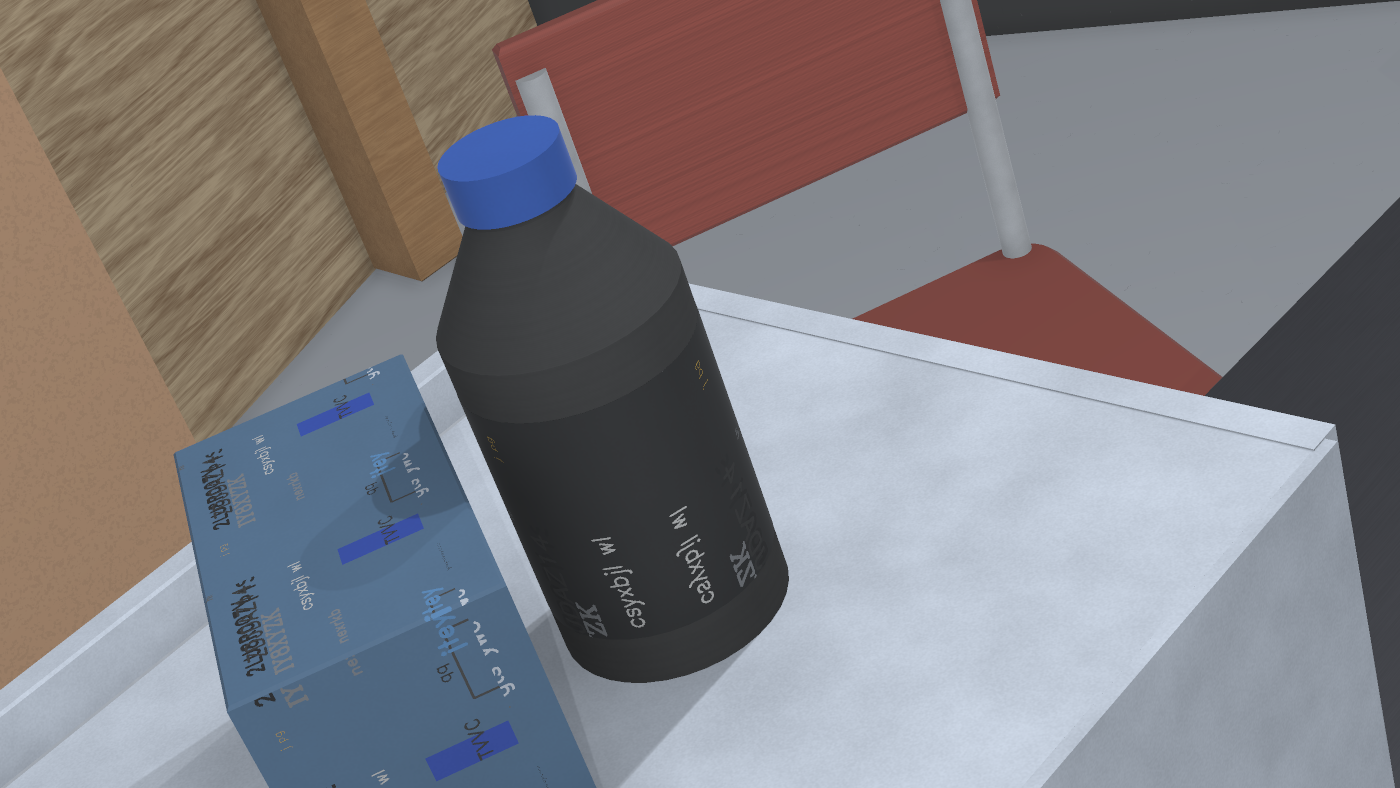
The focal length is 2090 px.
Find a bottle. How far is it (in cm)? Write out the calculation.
Location: (602, 415)
Endpoints: (484, 127), (711, 665)
Apparent size = sqrt((711 - 484)^2 + (665 - 127)^2) = 584 px
Actual size: about 14.7 cm
Depth = focal length * actual size / apparent size = 2090 * 14.7 / 584 = 52.6 cm
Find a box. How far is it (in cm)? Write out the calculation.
Location: (365, 602)
Endpoints: (223, 691), (498, 569)
Apparent size = sqrt((498 - 223)^2 + (691 - 569)^2) = 301 px
Actual size: about 6.4 cm
Depth = focal length * actual size / apparent size = 2090 * 6.4 / 301 = 44.4 cm
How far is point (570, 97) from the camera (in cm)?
177.2
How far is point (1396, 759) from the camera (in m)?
0.79
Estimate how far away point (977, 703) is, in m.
0.49
